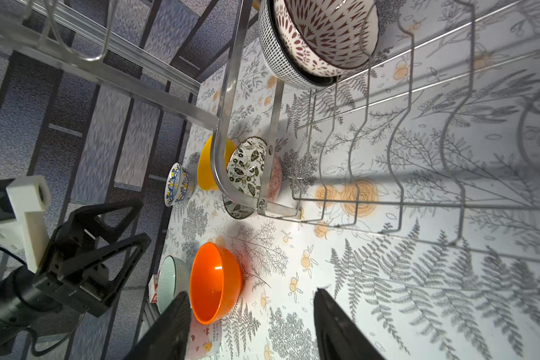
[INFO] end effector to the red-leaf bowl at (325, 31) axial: 214 millimetres
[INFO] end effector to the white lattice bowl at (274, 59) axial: 164 millimetres
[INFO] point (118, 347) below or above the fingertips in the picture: below
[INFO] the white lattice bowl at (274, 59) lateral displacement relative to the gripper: right 22 millimetres
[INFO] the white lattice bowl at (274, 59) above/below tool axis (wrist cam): up 100 millimetres
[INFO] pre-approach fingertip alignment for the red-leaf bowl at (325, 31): right 82 millimetres and up 128 millimetres
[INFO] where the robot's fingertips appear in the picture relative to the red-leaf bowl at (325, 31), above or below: below
